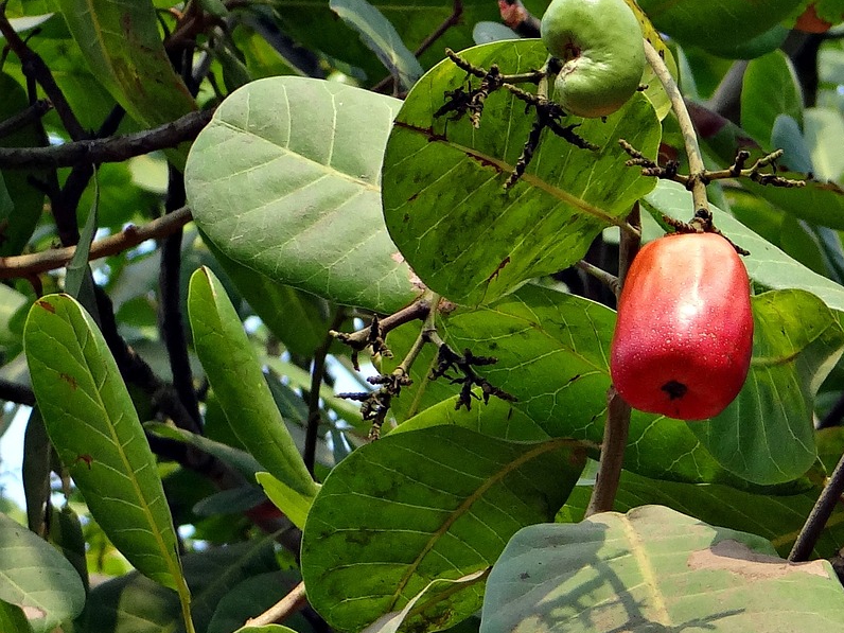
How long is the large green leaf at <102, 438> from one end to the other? ~12.0 centimetres
